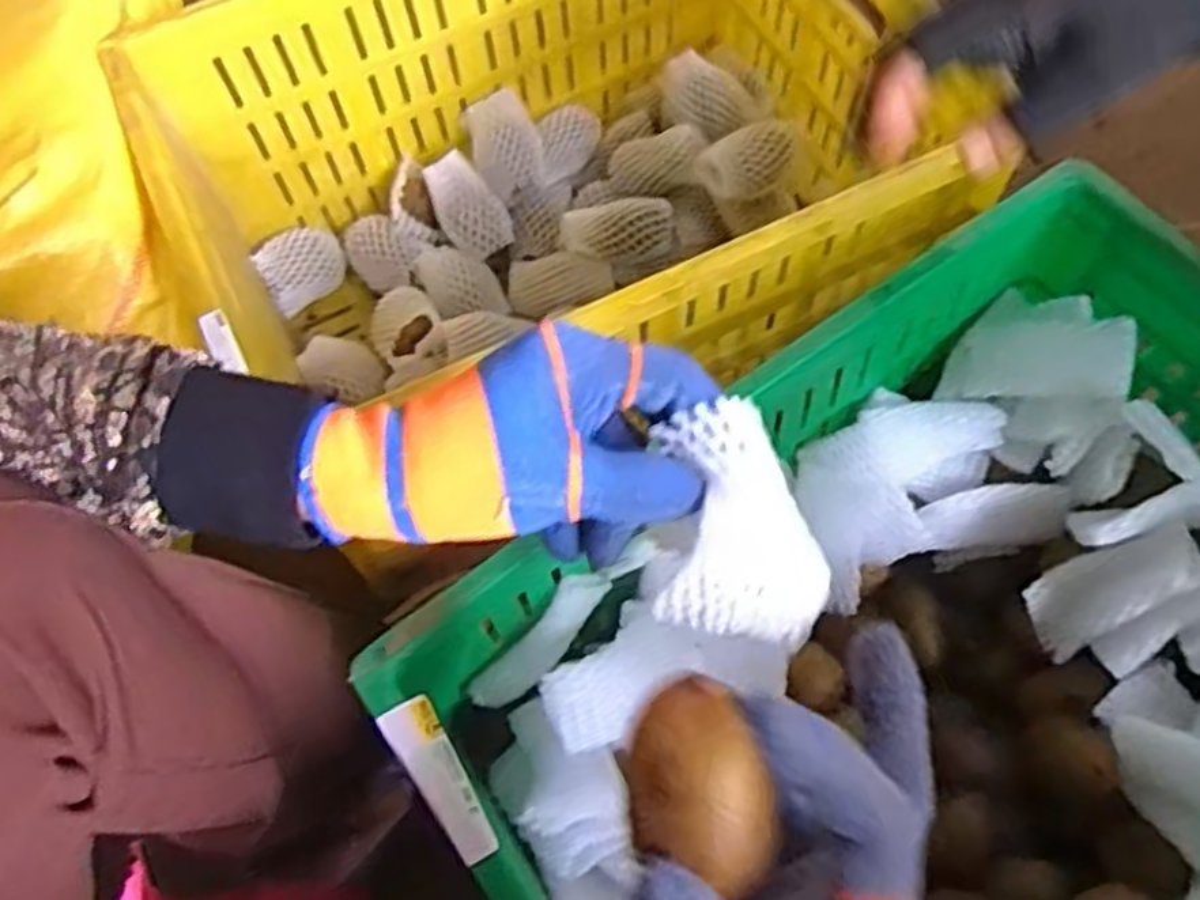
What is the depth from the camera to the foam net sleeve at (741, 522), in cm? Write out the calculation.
Edges: (739, 396), (739, 636)
Physical size parallel to the image plane ≈ 8.3 cm
Apparent size = 636 − 396 = 240 px
Focal length ≈ 950 px
Depth = focal length × physical size ÷ apparent size = 950 × 8.3 ÷ 240 = 32.9 cm
